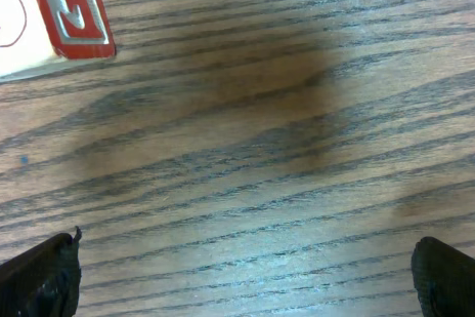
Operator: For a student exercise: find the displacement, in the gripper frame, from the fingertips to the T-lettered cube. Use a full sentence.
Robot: Your fingertips get to the T-lettered cube if you move the hand 5.1 centimetres to the left, 6.2 centimetres up and 0.3 centimetres forward.
